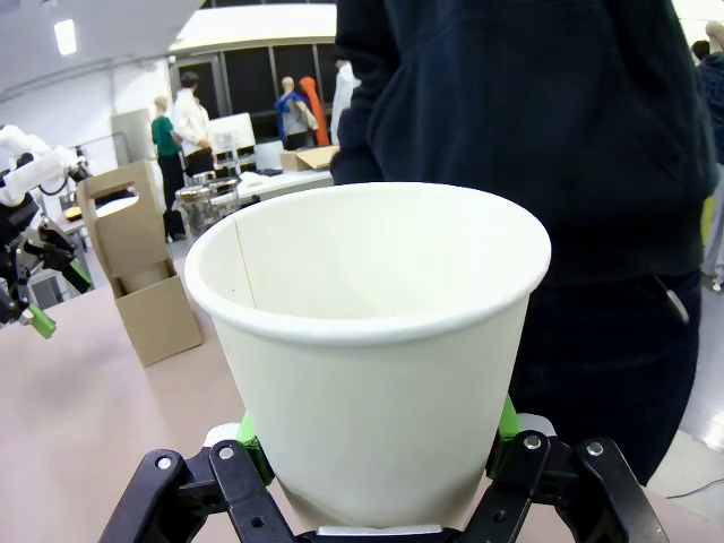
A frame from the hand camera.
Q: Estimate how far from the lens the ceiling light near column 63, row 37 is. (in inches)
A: Depth: 115.8 in.
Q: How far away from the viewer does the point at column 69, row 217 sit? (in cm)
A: Close to 162.1 cm.
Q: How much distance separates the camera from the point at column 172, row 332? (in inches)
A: Somewhere near 17.6 in.
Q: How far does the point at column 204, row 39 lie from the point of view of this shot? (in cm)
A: It's about 518.7 cm away.
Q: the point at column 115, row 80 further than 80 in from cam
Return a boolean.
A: true
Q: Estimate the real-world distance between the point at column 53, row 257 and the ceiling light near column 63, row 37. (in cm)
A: I get 454.0 cm.
